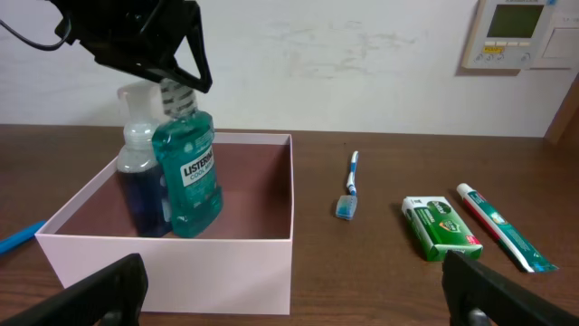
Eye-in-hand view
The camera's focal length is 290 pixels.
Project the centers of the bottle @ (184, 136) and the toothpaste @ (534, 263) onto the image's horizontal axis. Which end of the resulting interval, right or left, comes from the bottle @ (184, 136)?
left
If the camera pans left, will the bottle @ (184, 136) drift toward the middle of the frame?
yes
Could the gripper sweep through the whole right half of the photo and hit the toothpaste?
yes
